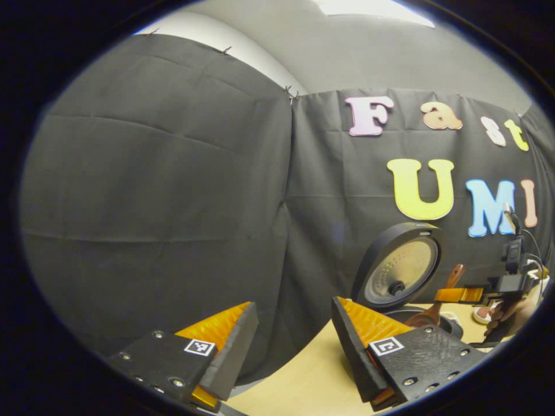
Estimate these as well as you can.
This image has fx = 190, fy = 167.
Operator: Give the depth of the spoon at pixel [433, 309] relative to the camera. No need to be exact.
Robot: Close to 22cm.
Operator: How far is the point at [381, 188] from me, looking through this camera? No need to be exact.
Robot: Maybe 78cm.
Operator: Not the pixel distance, the real one: how far is the spoon at pixel [433, 309] from the point at [341, 241]? No need to be exact.
Robot: I get 63cm.
Operator: which is deeper the point at [322, 106] or the point at [341, 241]
Robot: The point at [322, 106], by depth.
